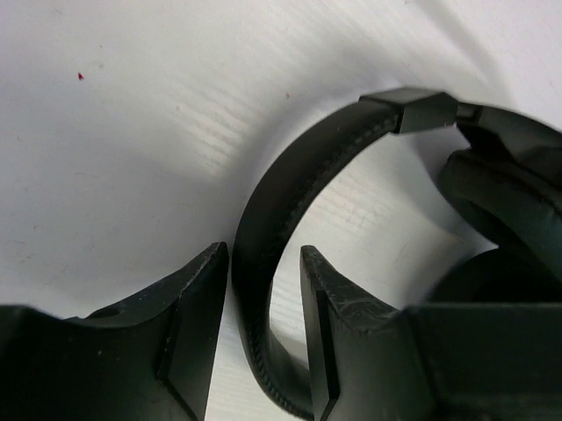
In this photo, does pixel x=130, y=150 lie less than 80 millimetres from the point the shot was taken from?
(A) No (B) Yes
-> (A)
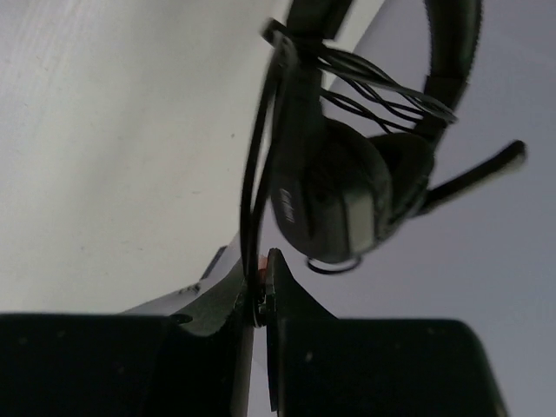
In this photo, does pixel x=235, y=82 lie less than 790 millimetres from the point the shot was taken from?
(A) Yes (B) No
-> (A)
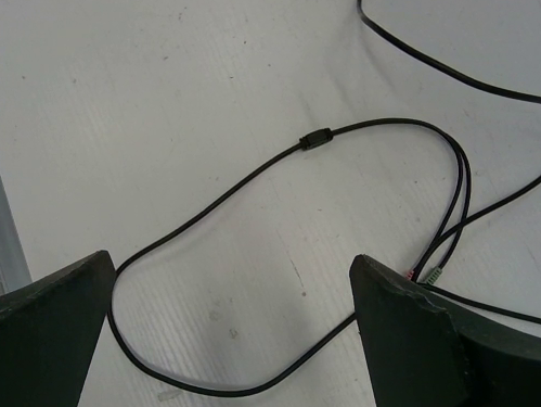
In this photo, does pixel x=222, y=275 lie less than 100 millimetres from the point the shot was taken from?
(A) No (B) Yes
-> (A)
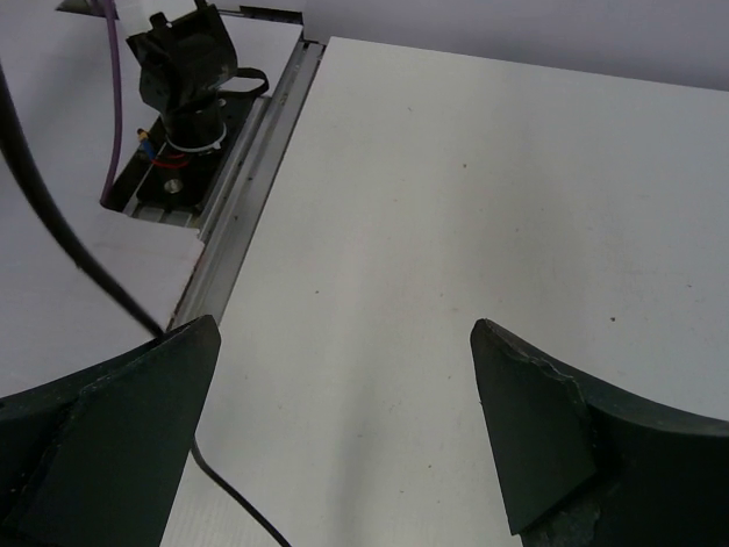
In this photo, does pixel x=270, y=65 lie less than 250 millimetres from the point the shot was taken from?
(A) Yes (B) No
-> (B)
